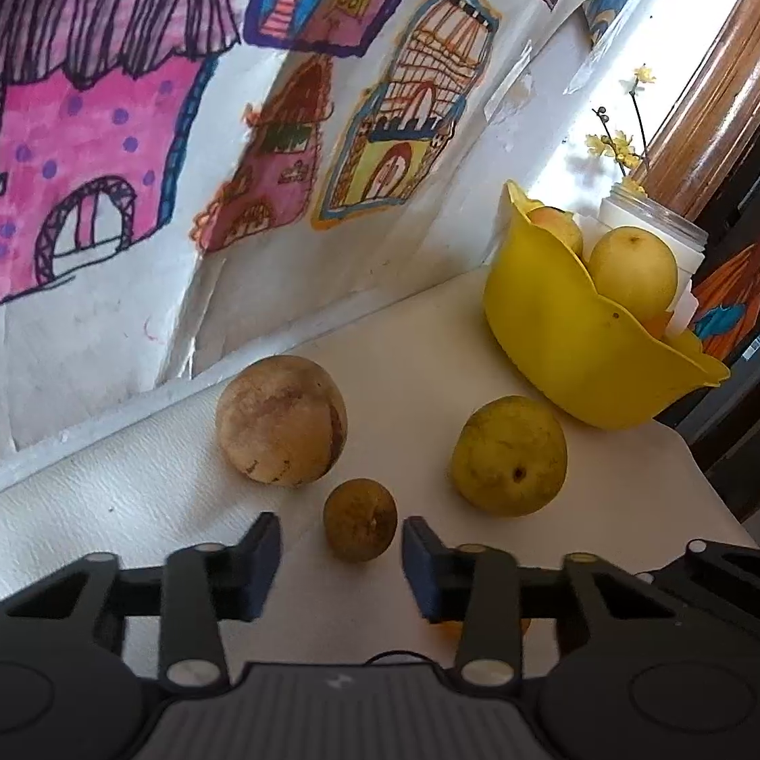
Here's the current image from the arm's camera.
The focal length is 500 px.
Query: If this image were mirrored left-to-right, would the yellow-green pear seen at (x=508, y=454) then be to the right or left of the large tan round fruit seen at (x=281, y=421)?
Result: Left.
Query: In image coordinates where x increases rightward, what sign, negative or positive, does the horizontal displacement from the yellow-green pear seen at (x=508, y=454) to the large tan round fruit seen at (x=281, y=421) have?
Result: Negative.
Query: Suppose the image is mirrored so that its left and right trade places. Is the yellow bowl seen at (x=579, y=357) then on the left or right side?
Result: Left.
